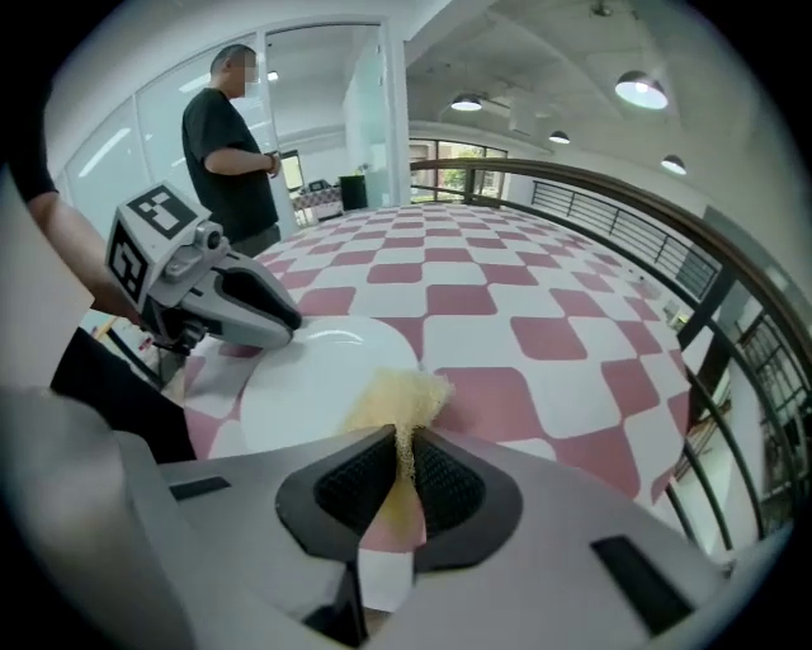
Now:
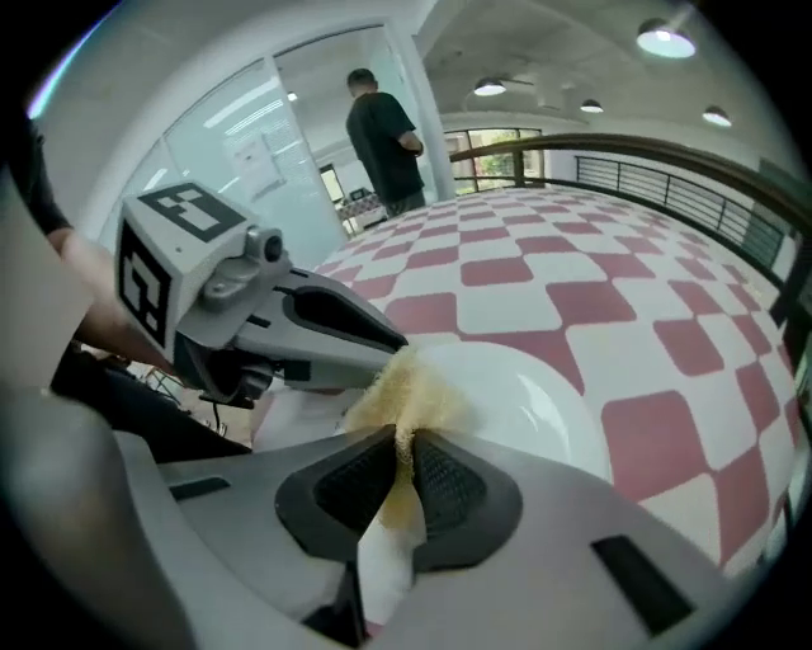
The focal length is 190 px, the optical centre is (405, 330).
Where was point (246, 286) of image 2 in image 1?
[192, 267]
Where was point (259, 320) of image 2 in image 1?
[196, 291]
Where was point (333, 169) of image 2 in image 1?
[297, 156]
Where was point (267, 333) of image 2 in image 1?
[200, 300]
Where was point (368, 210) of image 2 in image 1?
[325, 202]
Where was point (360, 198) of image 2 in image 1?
[319, 190]
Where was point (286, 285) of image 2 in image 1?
[220, 265]
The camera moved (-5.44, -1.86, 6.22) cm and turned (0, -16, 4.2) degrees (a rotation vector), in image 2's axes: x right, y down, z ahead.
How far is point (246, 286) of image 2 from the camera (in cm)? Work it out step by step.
Match in image 1: (192, 267)
Lens distortion: too large to triangulate
Estimated depth ≈ 8.4 cm
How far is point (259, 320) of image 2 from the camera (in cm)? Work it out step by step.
Match in image 1: (196, 291)
Lens distortion: too large to triangulate
Estimated depth ≈ 8.7 cm
